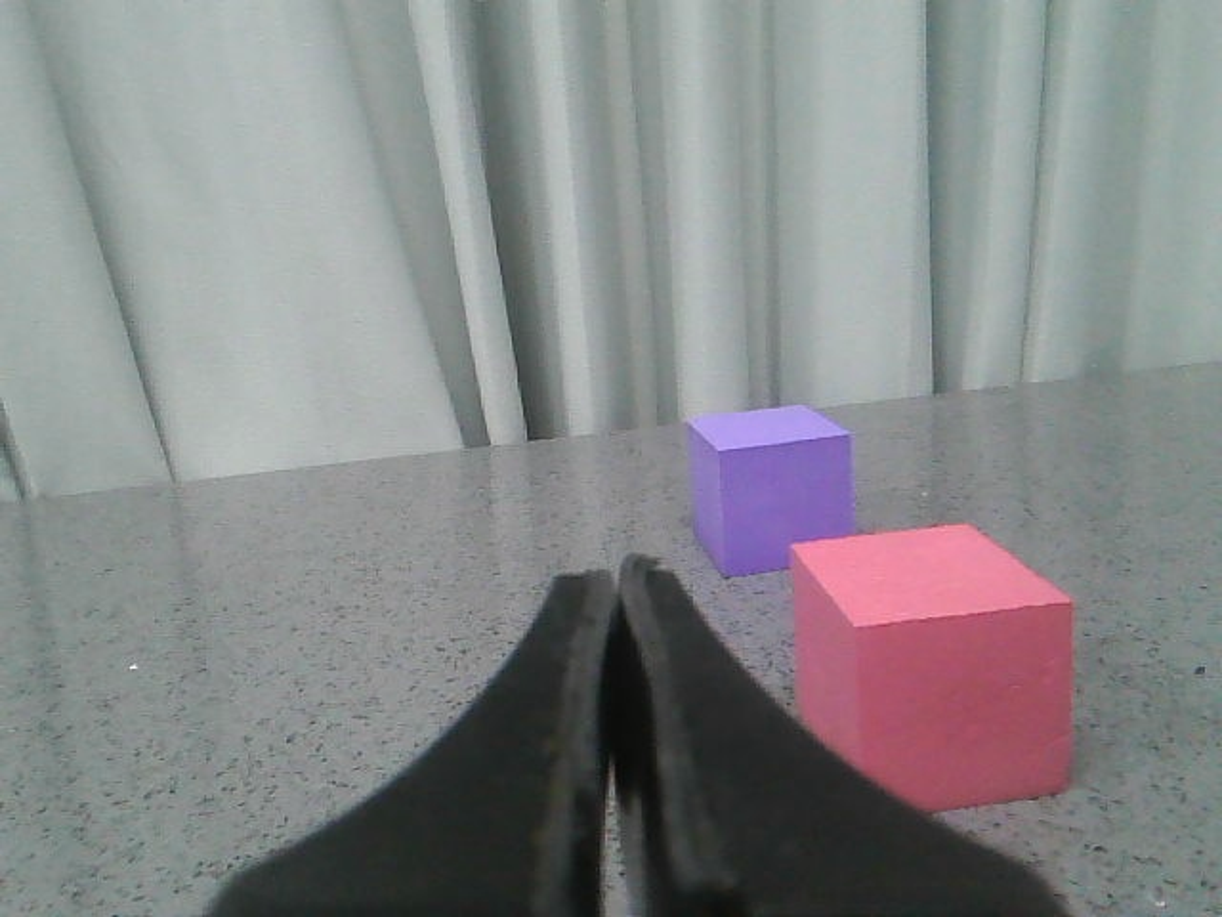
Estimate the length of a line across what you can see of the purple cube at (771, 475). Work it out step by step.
Real size ≈ 7.9 cm
Opposite edges: (765, 408), (781, 568)
Size in pixels = sqrt((781 - 765)^2 + (568 - 408)^2) = 161 px
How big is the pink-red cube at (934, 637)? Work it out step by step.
Real size ≈ 8.1 cm
Opposite edges: (929, 530), (942, 809)
Size in pixels = sqrt((942 - 929)^2 + (809 - 530)^2) = 279 px
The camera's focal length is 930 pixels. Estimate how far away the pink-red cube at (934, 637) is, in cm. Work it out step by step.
Distance = focal length * real size / size in pixels = 930 * 8.1 / 279 = 27.0 cm
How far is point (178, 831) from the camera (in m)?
0.281
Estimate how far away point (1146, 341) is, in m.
0.738
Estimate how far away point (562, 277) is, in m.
0.657
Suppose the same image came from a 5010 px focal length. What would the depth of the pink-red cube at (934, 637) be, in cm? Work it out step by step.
Distance = focal length * real size / size in pixels = 5010 * 8.1 / 279 = 145.5 cm
